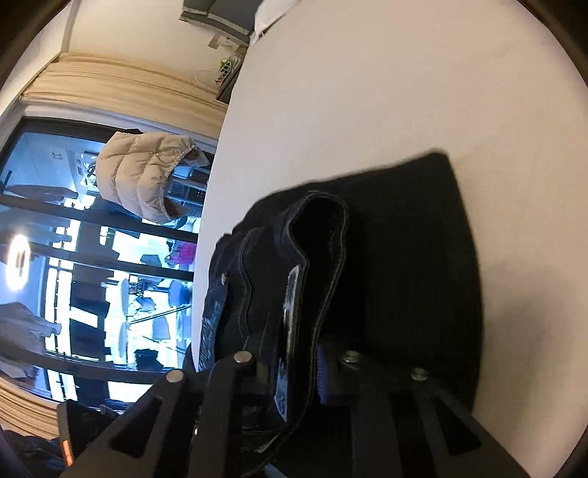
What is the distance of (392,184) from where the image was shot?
123 mm

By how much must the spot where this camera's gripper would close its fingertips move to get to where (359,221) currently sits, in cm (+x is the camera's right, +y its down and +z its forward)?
(3.9, -5.7, 0.4)

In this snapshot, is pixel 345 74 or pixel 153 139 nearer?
pixel 345 74

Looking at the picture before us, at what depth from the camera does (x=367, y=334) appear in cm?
11.2

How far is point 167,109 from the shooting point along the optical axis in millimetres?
1232

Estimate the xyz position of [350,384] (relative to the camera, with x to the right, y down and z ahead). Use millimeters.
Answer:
(21, 48, 72)

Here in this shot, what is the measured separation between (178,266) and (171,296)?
15.76 inches

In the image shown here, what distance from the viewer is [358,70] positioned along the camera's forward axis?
17.9 cm

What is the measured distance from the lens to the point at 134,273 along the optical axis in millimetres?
1120

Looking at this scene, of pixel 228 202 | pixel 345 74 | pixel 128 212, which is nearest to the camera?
pixel 345 74

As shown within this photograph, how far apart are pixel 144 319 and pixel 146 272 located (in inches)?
55.89

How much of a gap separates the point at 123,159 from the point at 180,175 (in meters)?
0.410

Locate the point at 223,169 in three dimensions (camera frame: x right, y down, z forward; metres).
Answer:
(-0.162, -0.195, 0.472)

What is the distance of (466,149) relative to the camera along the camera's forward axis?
0.300ft

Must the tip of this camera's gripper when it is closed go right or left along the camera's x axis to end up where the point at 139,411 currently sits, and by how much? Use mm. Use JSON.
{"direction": "left", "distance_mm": 55}

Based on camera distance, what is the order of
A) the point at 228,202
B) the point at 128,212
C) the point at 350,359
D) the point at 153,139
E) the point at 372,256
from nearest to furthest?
1. the point at 350,359
2. the point at 372,256
3. the point at 228,202
4. the point at 153,139
5. the point at 128,212

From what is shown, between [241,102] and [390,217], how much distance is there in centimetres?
64.3

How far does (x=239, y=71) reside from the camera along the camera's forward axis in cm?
123.7

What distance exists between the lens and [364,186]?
5.47 inches

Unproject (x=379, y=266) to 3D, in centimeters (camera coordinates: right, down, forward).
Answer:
(4.6, 0.6, 11.8)

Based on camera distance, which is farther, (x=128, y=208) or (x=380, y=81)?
(x=128, y=208)

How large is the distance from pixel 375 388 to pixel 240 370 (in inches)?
2.07

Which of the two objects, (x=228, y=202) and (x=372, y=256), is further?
(x=228, y=202)

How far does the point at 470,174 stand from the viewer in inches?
3.54

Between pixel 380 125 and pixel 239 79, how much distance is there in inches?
37.07

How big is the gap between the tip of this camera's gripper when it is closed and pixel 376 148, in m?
0.133

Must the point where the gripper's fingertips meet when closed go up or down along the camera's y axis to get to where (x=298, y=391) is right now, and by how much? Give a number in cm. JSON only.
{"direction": "down", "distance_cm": 2.8}
